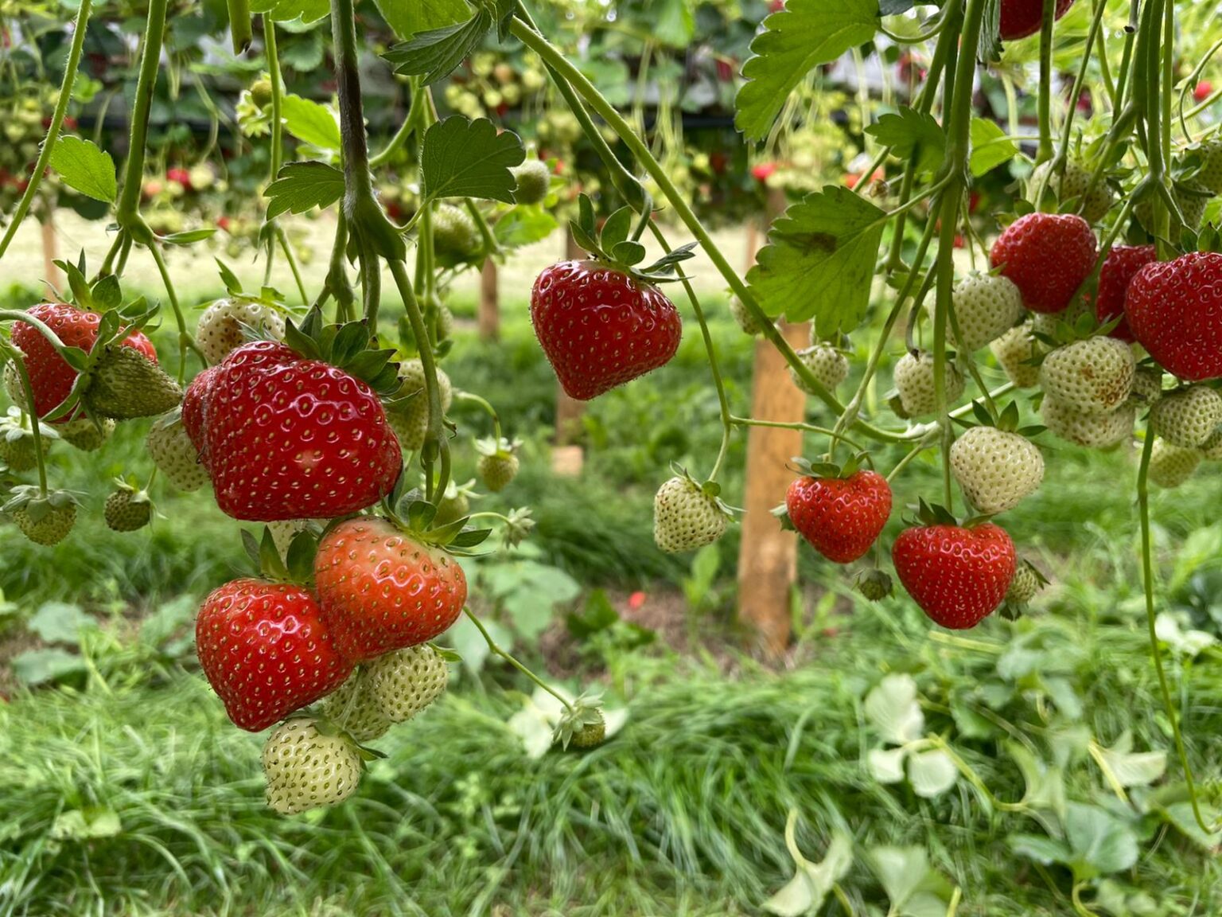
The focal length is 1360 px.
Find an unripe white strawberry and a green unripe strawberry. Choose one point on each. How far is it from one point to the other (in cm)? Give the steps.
Unripe white strawberry: pixel (308, 766), depth ≈ 32.3 cm
Green unripe strawberry: pixel (129, 387), depth ≈ 33.8 cm
Difference in the image plane ≈ 10.3 cm
Depth difference = 33.8 − 32.3 = 1.5 cm
Straight-line distance = √(difference in the image plane² + depth difference²) = √(10.3² + 1.5²) = 10.4 cm
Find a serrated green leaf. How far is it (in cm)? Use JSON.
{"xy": [820, 260], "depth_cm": 37.7}
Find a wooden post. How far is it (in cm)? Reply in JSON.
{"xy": [768, 492], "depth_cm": 148.8}
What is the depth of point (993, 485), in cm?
39.4
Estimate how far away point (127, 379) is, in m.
0.337
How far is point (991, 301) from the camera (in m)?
0.407
